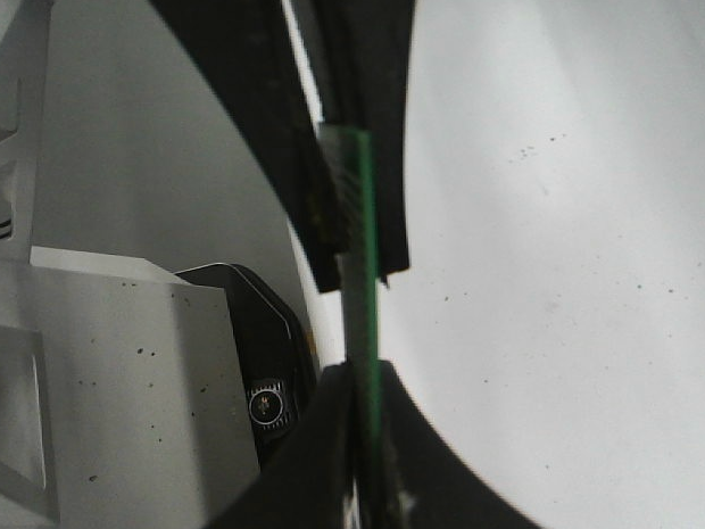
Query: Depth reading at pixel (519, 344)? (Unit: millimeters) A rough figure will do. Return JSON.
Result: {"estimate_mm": 261}
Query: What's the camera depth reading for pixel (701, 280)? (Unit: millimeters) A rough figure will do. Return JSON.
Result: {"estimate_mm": 268}
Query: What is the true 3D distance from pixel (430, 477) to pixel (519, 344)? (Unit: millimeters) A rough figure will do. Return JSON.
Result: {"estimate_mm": 199}
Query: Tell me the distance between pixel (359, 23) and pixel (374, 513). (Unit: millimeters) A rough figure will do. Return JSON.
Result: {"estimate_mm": 81}
